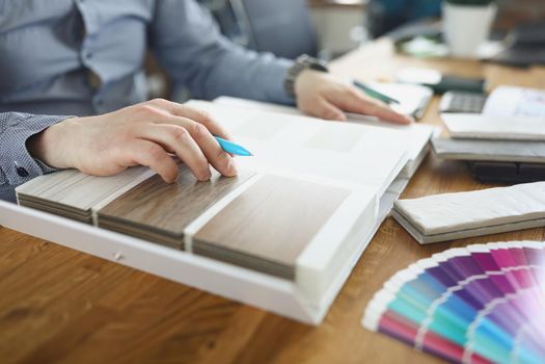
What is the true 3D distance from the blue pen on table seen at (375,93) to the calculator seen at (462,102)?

That's roughly 14.6 centimetres.

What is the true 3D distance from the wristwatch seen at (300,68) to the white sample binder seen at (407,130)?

That's roughly 25.4 centimetres.

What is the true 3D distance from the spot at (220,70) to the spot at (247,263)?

That's roughly 69.9 centimetres.

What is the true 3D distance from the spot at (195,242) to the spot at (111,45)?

That's roughly 64.7 centimetres.

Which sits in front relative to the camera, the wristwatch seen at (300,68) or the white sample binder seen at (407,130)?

The white sample binder sits closer.

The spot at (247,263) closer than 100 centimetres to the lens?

Yes.

